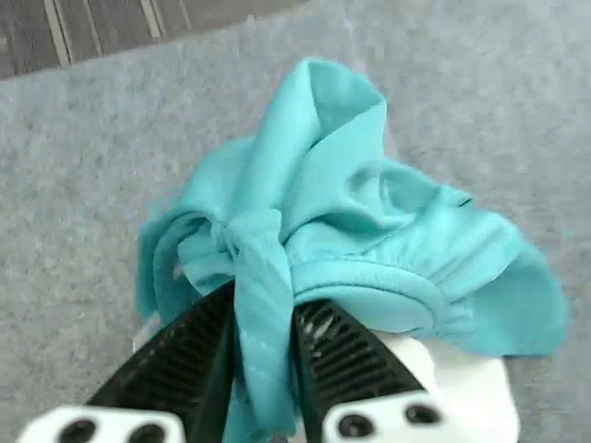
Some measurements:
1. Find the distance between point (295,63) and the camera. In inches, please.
12.9 in
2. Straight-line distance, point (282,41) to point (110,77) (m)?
0.133 m
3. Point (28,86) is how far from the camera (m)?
0.305 m
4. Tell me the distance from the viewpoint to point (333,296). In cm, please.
12.1 cm
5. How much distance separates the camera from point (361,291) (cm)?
12.4 cm
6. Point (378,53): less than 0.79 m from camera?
Yes
